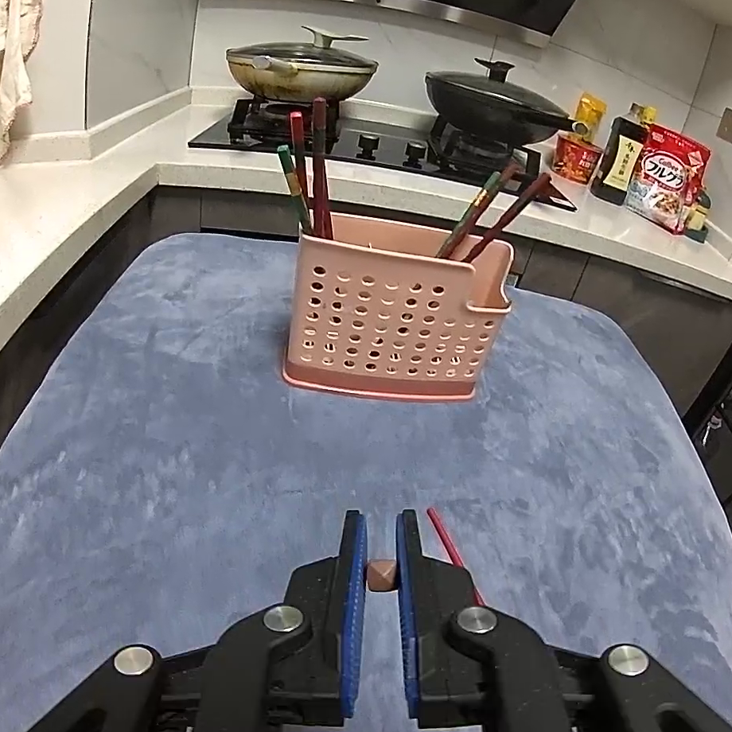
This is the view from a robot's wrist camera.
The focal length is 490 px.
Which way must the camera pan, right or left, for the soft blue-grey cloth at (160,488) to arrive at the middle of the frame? Left
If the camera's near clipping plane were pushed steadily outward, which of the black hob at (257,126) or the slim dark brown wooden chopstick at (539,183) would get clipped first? The slim dark brown wooden chopstick
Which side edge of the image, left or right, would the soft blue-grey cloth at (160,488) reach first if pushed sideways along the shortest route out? Left
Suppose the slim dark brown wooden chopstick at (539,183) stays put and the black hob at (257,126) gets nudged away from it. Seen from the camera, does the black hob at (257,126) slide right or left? Left
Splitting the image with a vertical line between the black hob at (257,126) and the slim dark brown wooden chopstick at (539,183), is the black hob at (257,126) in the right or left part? Left
